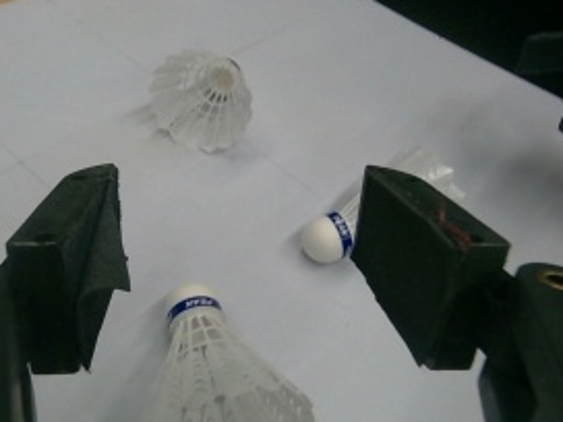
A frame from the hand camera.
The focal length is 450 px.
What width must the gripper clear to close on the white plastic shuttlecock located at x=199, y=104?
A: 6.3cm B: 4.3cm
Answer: A
